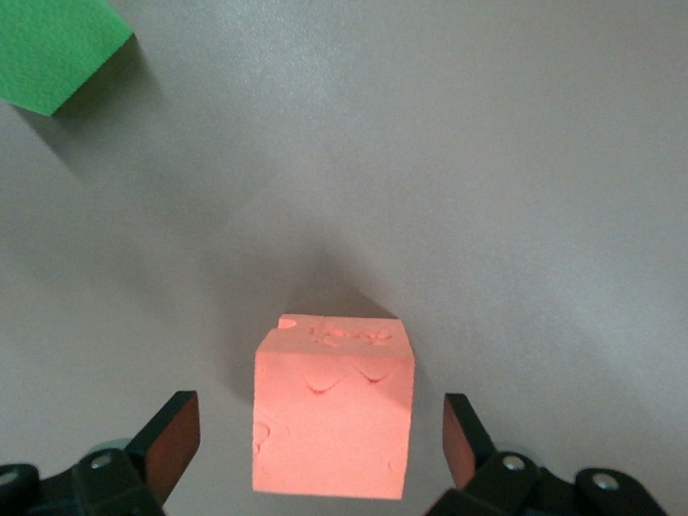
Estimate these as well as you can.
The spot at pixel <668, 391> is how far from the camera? 220 mm
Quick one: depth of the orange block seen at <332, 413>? 160 mm
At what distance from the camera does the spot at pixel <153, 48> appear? 202 mm
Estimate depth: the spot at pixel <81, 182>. 211 mm
